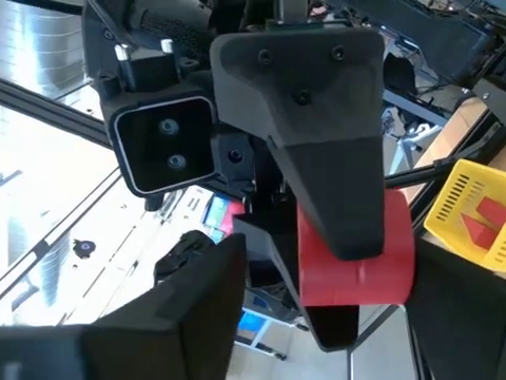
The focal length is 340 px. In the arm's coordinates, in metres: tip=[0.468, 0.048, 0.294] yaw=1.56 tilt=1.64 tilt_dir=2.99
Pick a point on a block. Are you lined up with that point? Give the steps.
Block: at (362, 284)
Spot straight below the gripper: right of the image
Offset right in the image ≈ 0.001 m
Offset up in the image ≈ -0.023 m
Image right, in the arm's axes = (cos(yaw), sin(yaw)) = (cos(1.56), sin(1.56)) = (0.011, 1.000)
Image up, in the arm's axes = (-sin(yaw), cos(yaw)) = (-1.000, 0.011)
Move = offset right × image right + offset up × image up = 0.001 × (0.011, 1.000) + (-0.023) × (-1.000, 0.011) = (0.023, 0.001) m
Goal = tip + move = (0.468, 0.048) + (0.023, 0.001) = (0.491, 0.049) m
Distance to move = √(0.023² + 0.001²) = 0.023 m
Lined up (within 0.02 m)? 0.023 ≥ 0.02, so no
